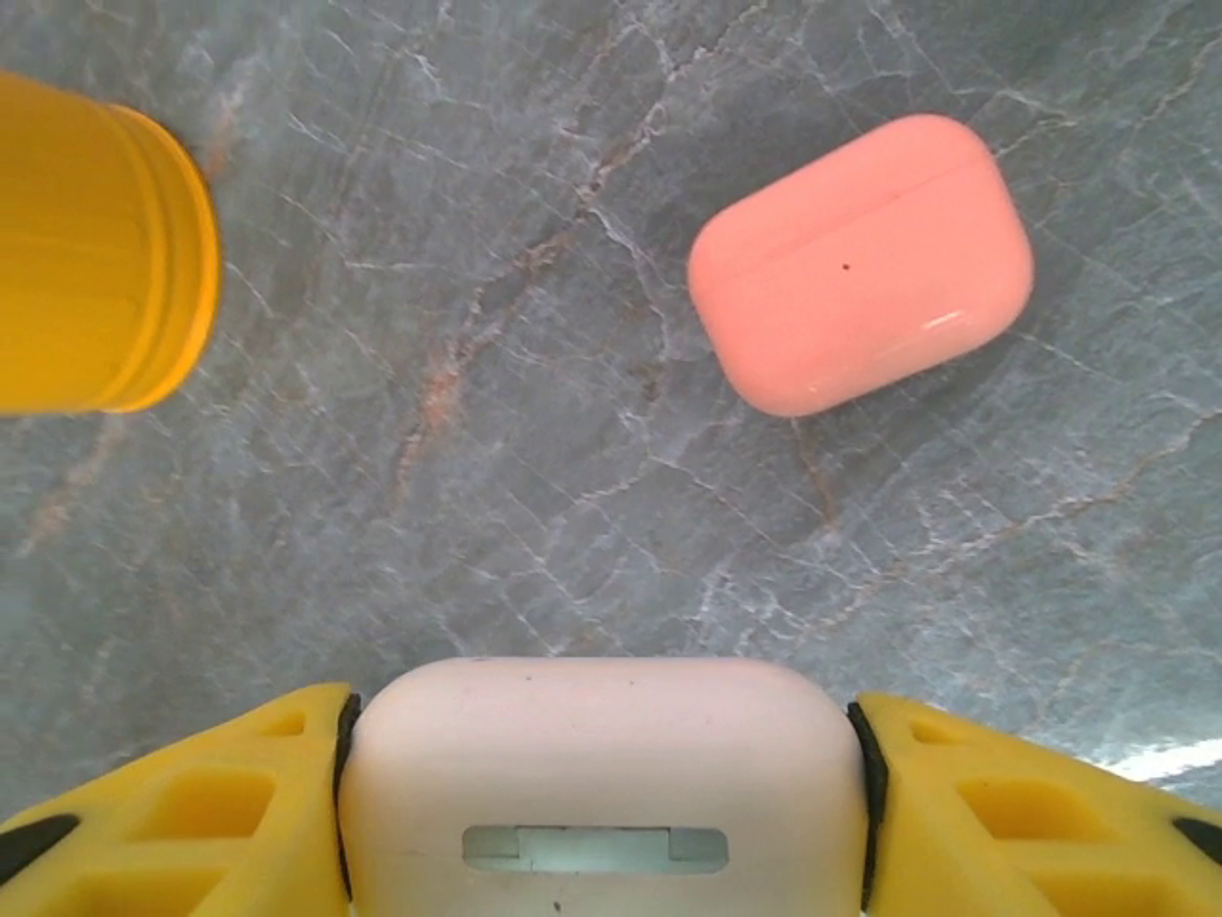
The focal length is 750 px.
The estimated depth of the pink case @ (858, 264) from the camera is 13 cm.
The width of the pink case @ (858, 264) is 6 cm.
